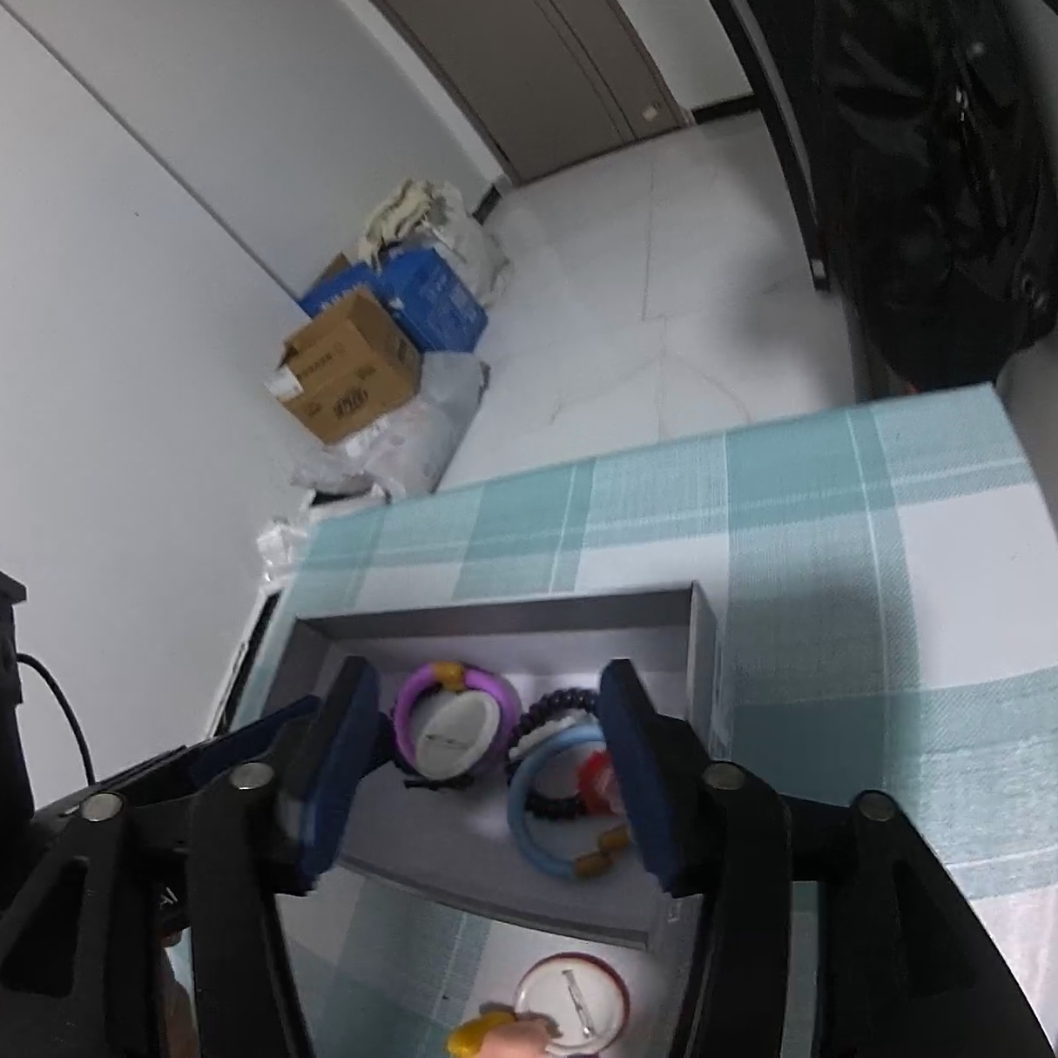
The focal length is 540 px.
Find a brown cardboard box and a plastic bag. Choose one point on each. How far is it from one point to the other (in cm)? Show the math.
Brown cardboard box: pixel (347, 367), depth ≈ 101.7 cm
Plastic bag: pixel (400, 454), depth ≈ 102.0 cm
Difference in the image plane ≈ 21.3 cm
Depth difference = 102.0 - 101.7 = 0.3 cm
Distance = sqrt(difference in the image plane^2 + depth difference^2) = sqrt(21.3^2 + 0.3^2) = 21.3 cm
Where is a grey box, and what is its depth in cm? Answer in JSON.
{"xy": [440, 843], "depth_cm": 19.2}
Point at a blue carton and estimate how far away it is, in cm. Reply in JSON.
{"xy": [415, 286], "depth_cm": 115.8}
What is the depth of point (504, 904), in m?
0.163
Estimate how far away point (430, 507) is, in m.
0.333
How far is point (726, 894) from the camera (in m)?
0.046
